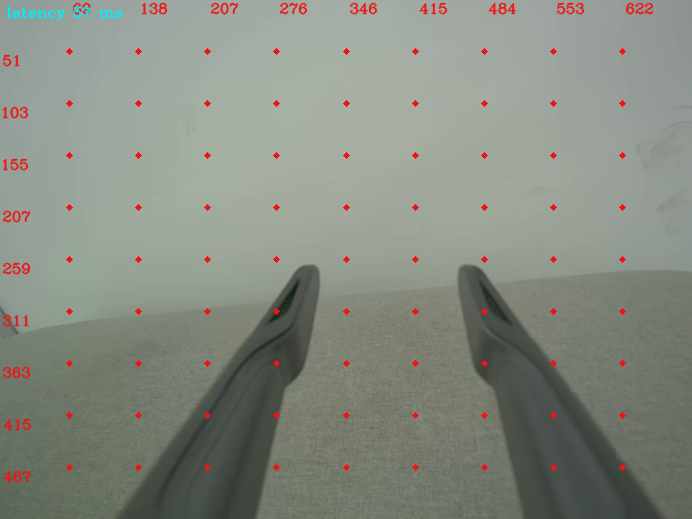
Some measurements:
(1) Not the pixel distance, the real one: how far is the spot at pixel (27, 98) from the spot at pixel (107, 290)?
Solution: Around 38.8 cm.
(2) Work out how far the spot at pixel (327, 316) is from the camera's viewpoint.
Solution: Around 44.2 cm.
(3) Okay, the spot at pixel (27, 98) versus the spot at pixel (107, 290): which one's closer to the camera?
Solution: The spot at pixel (27, 98).
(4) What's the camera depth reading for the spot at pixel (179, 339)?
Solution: Around 46.5 cm.
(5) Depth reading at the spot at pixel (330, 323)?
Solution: Around 42.1 cm.
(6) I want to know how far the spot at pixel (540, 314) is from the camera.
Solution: Around 34.9 cm.
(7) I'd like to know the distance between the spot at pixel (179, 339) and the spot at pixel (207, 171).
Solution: Around 30.5 cm.
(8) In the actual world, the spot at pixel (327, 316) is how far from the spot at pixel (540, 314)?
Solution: Around 24.3 cm.
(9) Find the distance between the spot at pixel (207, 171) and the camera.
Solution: Around 63.4 cm.
